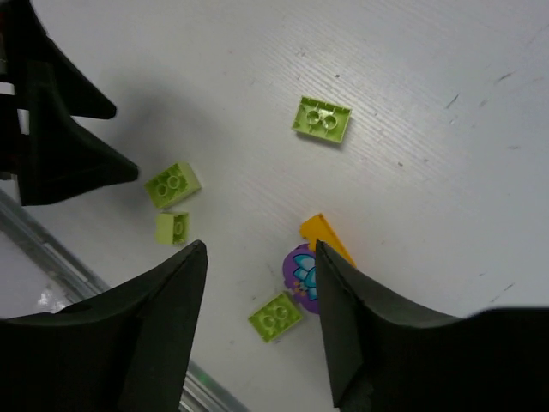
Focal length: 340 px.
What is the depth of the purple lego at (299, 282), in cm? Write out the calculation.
Actual size ≈ 5.3 cm
Endpoints: (297, 247), (301, 304)
Size in pixels = sqrt((301 - 297)^2 + (304 - 247)^2) = 57 px
Depth = focal length * actual size / size in pixels = 340 * 5.3 / 57 = 31.6 cm
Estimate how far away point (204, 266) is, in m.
0.150
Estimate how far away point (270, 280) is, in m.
0.345
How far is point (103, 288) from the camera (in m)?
0.399
